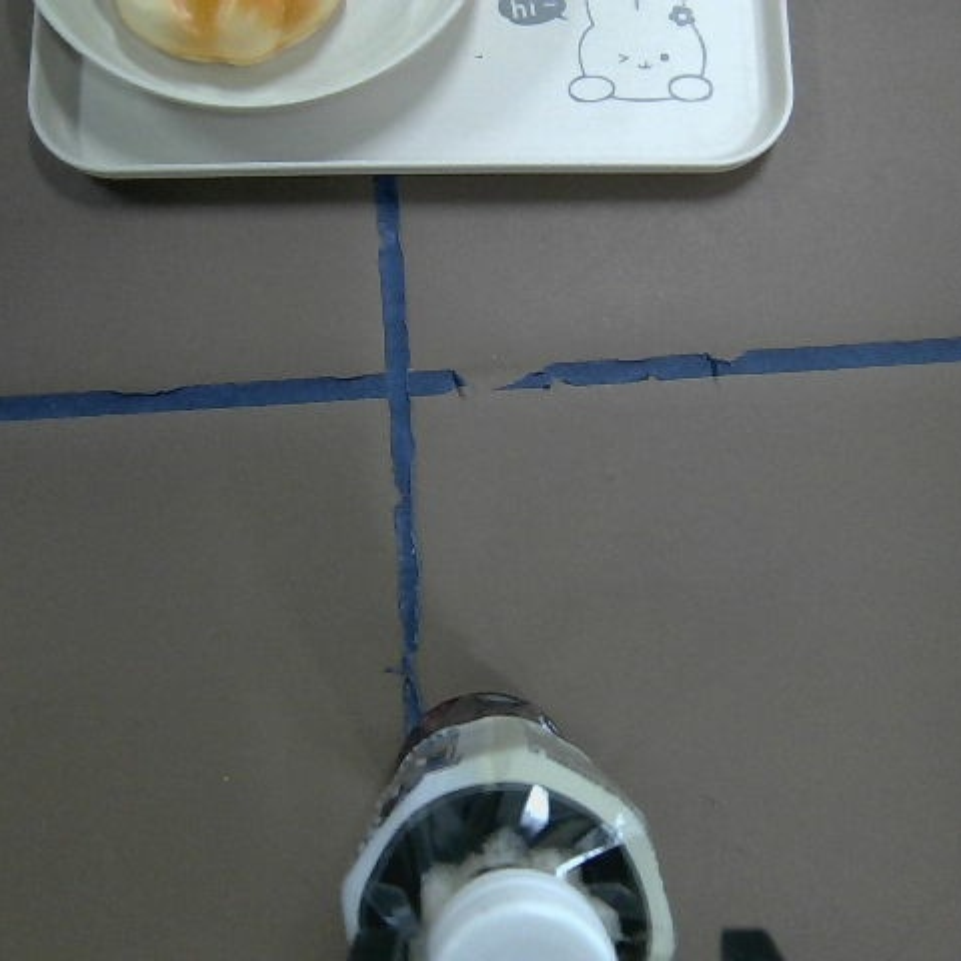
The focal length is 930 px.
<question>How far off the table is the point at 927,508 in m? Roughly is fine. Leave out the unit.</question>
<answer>0.00</answer>
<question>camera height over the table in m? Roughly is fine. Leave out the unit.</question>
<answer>0.36</answer>
